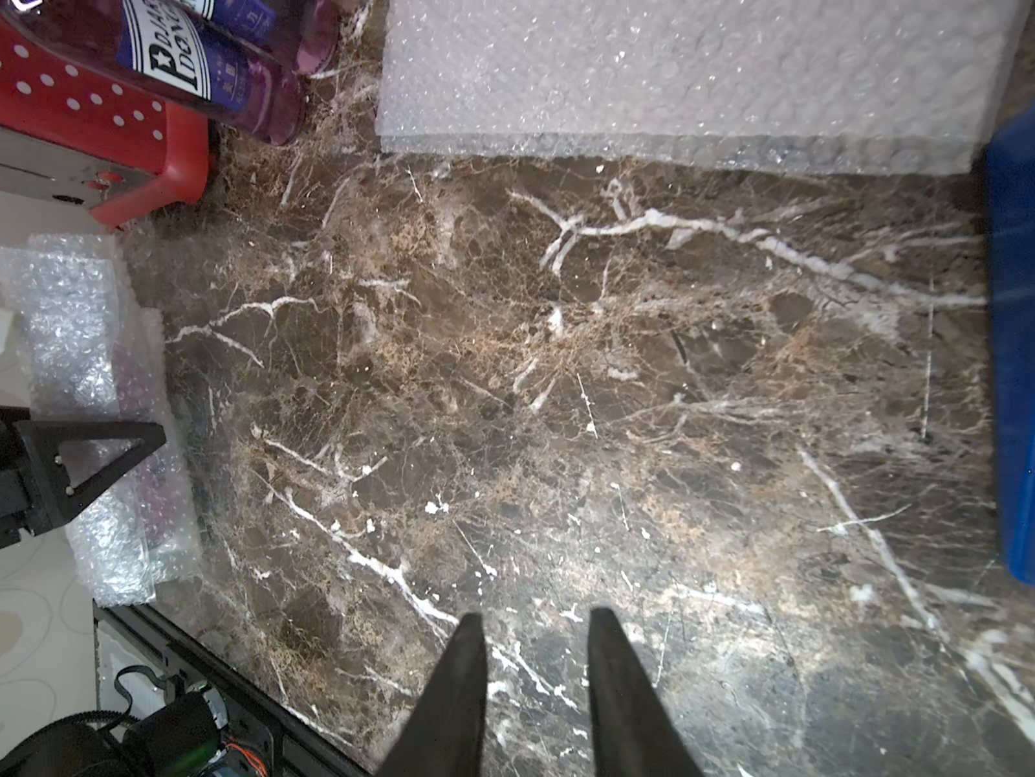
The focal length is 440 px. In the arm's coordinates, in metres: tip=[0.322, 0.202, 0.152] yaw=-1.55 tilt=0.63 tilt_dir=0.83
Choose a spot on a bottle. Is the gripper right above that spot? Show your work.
Bottle: pixel (143, 41)
Spot straight below the gripper: (670, 481)
Error right in the picture ≈ -0.269 m
Error up in the picture ≈ 0.223 m
Picture right, in the arm's axes = (cos(yaw), sin(yaw)) = (cos(-1.55), sin(-1.55)) = (0.021, -1.000)
Picture up, in the arm's axes = (-sin(yaw), cos(yaw)) = (1.000, 0.021)
Move = error right · picture right + error up · picture up = -0.269 · (0.021, -1.000) + 0.223 · (1.000, 0.021) = (0.217, 0.274) m
New position = tip + move = (0.322, 0.202) + (0.217, 0.274) = (0.539, 0.476) m
Distance to move = √(0.217² + 0.274²) = 0.350 m
Lined up (within 0.02 m)? 0.350 ≥ 0.02, so no
